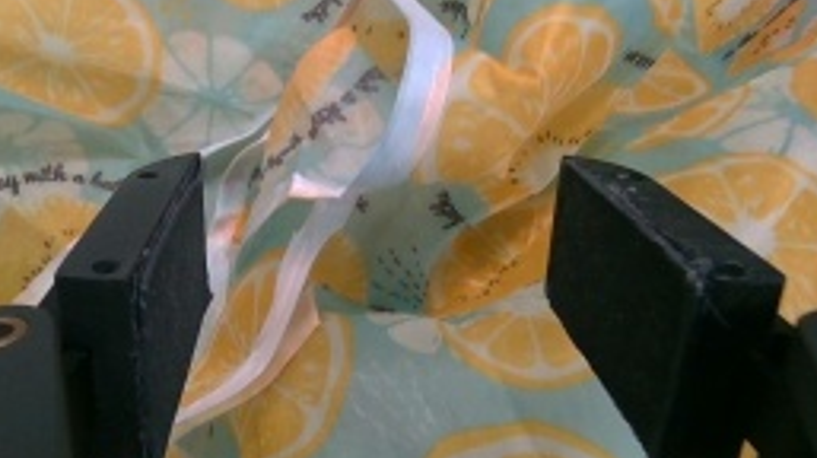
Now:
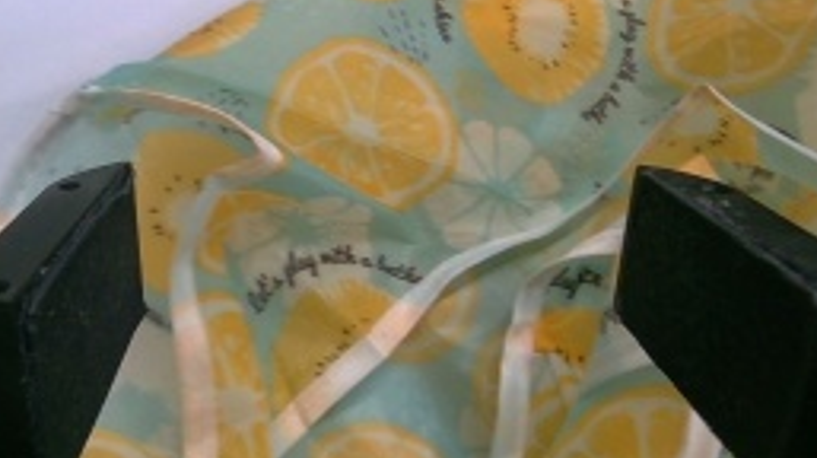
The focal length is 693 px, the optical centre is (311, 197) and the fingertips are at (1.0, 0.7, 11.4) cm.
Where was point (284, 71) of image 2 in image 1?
out of view
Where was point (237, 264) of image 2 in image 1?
out of view
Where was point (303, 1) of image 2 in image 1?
out of view
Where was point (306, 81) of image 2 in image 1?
out of view
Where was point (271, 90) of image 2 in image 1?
out of view
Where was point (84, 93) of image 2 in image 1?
out of view
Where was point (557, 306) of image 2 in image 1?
[257, 198]
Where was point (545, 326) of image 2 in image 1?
[244, 216]
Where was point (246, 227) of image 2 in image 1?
out of view
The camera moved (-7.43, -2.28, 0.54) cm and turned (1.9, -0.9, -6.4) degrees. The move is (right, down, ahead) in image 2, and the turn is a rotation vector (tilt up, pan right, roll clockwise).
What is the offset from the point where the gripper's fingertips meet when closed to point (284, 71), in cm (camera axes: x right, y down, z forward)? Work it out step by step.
Same point in image 1: out of view, so can't triangulate
Depth by eye ≈ 17.7 cm
Right of the camera = (x - centre x) · depth / focal length = (284 - 311) · 17.7 / 693 = -0.7 cm
Down from the camera = (y - centre y) · depth / focal length = (71 - 197) · 17.7 / 693 = -3.2 cm
From the fingertips = (right, down, depth) - fingertips = (-0.7, -3.2, 17.7) - (1.0, 0.7, 11.4) = (-1.7, -3.9, 6.3) cm
Between the fingers? no
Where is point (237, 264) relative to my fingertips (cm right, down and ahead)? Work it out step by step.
Same point in image 1: out of view, so can't triangulate
Depth by eye ≈ 17.3 cm
Right of the camera = (x - centre x) · depth / focal length = (237 - 311) · 17.3 / 693 = -1.8 cm
Down from the camera = (y - centre y) · depth / focal length = (264 - 197) · 17.3 / 693 = 1.7 cm
From the fingertips = (right, down, depth) - fingertips = (-1.8, 1.7, 17.3) - (1.0, 0.7, 11.4) = (-2.8, 1.0, 5.9) cm
Between the fingers? no
